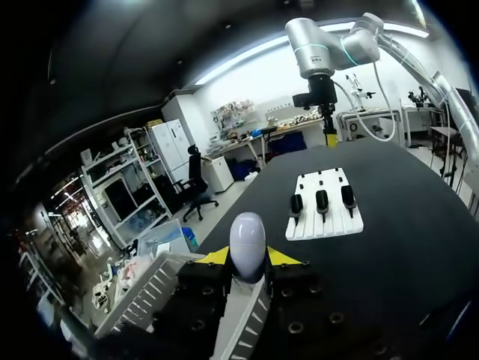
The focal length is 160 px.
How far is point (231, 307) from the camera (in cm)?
20.3
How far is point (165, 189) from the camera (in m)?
2.966
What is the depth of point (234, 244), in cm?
9.3
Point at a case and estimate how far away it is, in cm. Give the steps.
Pixel: (247, 241)
Edges: (229, 248), (266, 248)
Size in the image = 266 - 229 = 37 px
True size ≈ 2.3 cm
Depth = focal length × true size / size in the image = 160 × 2.3 / 37 = 9.9 cm
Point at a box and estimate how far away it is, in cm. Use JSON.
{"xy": [150, 292], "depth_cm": 21.6}
